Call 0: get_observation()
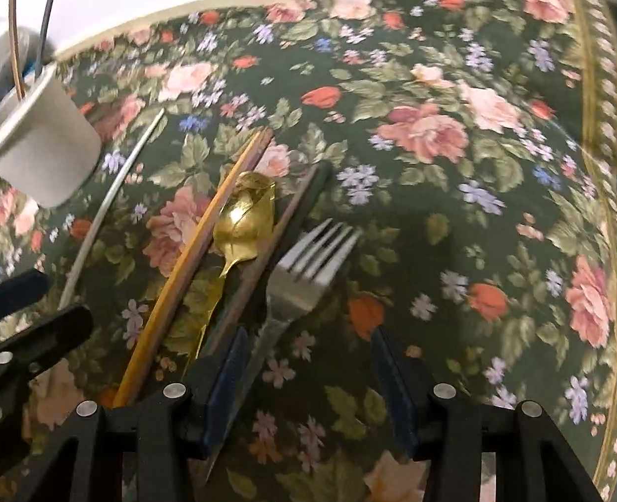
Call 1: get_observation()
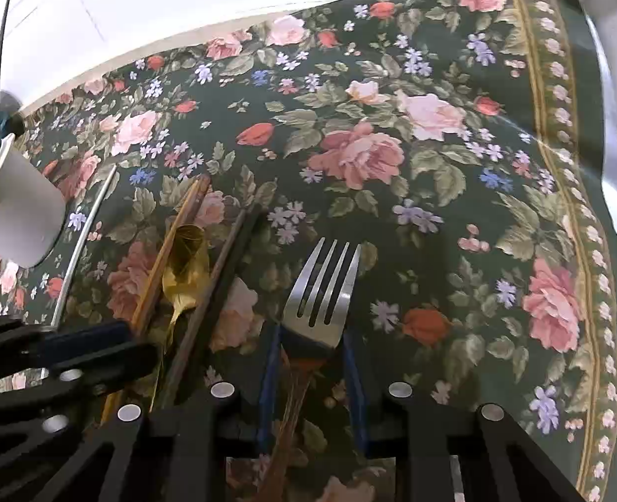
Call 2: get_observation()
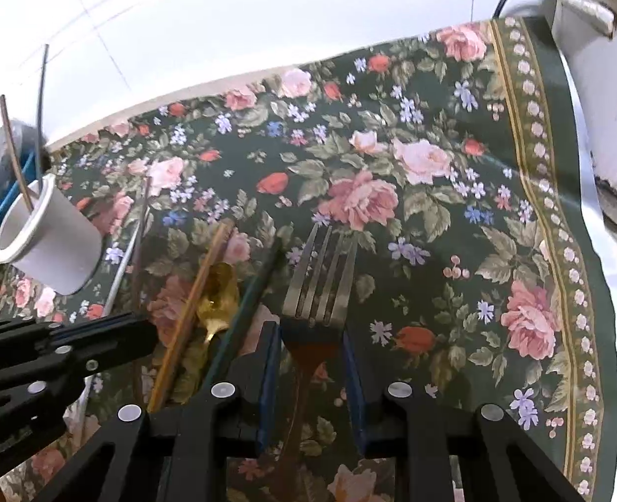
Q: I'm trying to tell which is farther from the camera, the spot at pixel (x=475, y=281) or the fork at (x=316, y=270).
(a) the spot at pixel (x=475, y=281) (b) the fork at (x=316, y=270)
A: a
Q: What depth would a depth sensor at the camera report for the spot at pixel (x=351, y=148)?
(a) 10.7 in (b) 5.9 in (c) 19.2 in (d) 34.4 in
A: a
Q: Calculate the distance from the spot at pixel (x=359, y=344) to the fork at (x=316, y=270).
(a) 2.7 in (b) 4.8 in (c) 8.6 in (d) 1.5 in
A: d
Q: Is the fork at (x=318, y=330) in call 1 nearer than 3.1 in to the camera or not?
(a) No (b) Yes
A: a
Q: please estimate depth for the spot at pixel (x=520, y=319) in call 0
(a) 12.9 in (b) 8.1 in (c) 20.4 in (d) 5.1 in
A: d
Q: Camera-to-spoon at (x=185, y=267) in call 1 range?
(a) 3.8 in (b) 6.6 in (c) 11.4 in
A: b
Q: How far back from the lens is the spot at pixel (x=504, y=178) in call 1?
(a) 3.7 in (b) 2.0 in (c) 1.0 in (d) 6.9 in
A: d
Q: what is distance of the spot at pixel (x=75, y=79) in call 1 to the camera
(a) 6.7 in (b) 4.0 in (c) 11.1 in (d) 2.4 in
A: c
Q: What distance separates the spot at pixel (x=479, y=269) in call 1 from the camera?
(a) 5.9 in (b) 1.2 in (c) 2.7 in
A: a
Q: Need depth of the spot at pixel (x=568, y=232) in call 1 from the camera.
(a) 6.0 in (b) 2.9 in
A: a
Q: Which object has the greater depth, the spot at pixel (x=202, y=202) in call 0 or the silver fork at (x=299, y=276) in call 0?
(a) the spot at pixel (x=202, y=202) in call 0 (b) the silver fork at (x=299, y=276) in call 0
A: a
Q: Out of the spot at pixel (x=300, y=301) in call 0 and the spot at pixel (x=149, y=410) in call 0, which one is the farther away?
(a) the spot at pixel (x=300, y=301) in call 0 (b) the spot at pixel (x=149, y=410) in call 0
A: a
